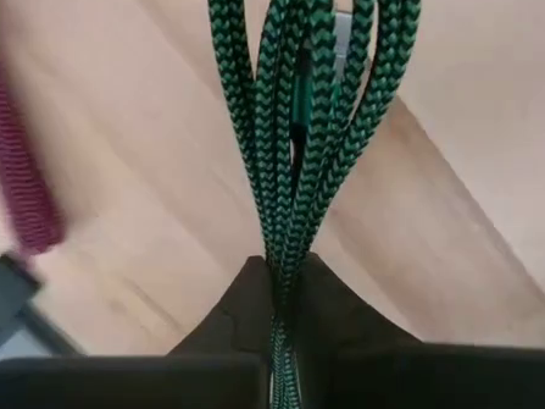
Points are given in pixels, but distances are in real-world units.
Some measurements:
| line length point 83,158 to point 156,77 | 4.8cm |
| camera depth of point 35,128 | 15.3cm |
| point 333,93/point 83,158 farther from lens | point 83,158 |
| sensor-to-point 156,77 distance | 13.7cm |
